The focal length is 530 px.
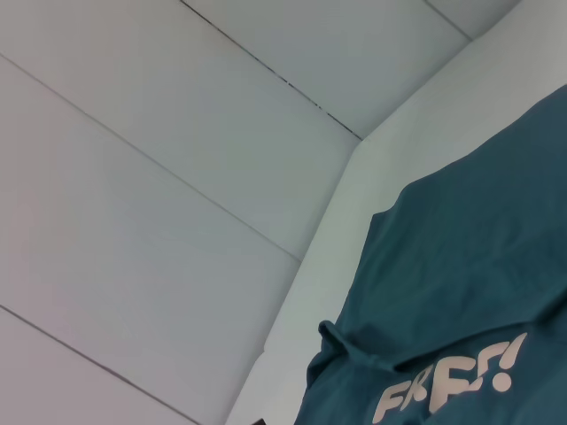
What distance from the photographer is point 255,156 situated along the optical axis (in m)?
1.172

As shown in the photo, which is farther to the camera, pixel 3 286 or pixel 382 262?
pixel 3 286

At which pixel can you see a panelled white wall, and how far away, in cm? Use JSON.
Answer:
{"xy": [177, 133], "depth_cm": 110.8}

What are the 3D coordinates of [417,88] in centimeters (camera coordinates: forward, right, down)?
(113.9, 27.2, -26.9)

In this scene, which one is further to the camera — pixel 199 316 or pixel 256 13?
pixel 256 13

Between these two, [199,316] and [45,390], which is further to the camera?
[199,316]

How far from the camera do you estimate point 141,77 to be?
3.667 ft

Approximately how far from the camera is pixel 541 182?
52.0 cm

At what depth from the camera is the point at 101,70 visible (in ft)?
3.559

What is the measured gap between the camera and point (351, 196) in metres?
1.094

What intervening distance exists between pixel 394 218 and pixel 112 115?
0.607 m

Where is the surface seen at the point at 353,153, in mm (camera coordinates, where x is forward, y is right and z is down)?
(1303, 155, -150)

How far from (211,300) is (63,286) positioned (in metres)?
0.256

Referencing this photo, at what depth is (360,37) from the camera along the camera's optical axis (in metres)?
1.099

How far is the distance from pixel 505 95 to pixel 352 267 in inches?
12.95

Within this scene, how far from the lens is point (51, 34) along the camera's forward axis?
106.9cm

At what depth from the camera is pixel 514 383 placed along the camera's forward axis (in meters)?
0.375

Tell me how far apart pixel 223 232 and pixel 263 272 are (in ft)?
0.371
